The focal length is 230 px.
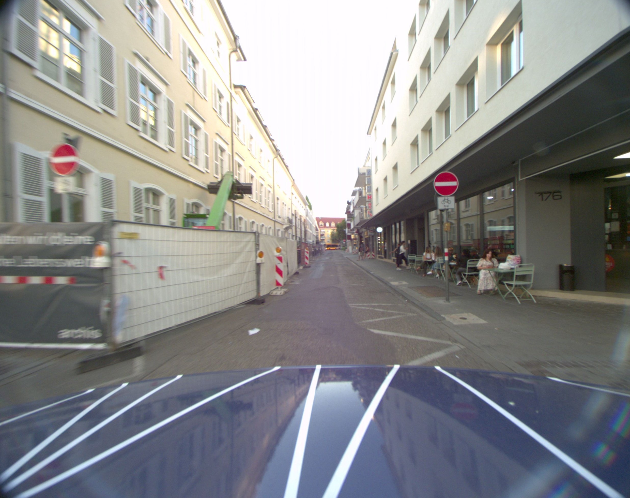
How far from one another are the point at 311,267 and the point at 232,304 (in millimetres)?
13316

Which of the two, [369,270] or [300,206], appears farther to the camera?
[300,206]

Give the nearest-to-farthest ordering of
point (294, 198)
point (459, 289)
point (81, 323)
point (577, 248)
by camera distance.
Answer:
1. point (81, 323)
2. point (577, 248)
3. point (459, 289)
4. point (294, 198)

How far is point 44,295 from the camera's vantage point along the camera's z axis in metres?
3.23

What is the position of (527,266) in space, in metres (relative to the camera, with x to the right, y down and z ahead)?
(5.20, 0.43, 5.55)

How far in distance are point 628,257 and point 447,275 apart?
483 cm

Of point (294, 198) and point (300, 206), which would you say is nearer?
point (294, 198)

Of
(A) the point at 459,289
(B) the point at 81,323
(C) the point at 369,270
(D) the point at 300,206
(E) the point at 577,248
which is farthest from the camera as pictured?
(D) the point at 300,206

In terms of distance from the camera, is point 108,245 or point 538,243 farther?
point 538,243

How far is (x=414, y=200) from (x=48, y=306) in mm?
10922

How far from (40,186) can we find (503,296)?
12021mm

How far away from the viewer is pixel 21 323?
3.27m

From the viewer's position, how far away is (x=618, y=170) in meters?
4.74

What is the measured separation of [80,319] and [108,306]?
33 cm

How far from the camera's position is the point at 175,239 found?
419 cm

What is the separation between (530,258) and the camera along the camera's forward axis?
5.50m

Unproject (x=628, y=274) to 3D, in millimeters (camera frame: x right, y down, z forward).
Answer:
(9347, 754, 6712)

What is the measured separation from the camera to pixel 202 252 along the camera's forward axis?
15.4 feet

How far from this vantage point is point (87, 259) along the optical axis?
3.21m

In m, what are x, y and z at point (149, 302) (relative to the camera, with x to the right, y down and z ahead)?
(-2.66, 0.86, 3.77)

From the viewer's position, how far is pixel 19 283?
3272 millimetres

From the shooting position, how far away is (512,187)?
5.93m

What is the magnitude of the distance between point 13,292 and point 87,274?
1244 mm
